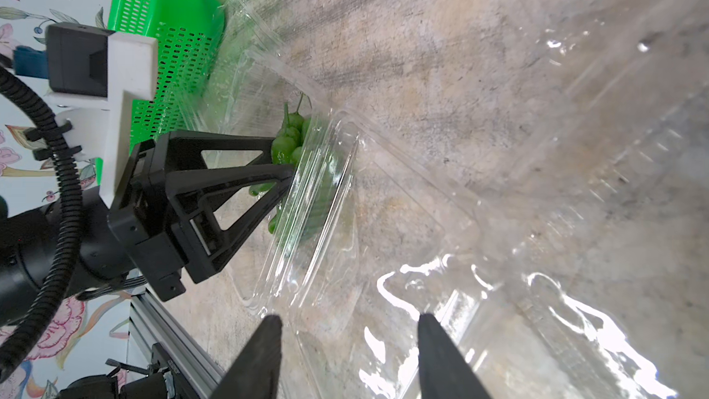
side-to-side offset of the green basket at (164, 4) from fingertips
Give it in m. Left: 0.216 metres
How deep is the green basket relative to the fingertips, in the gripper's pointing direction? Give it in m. 0.340 metres
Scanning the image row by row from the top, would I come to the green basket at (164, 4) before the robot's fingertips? Yes
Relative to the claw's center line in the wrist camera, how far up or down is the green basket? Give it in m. Up: 0.071 metres
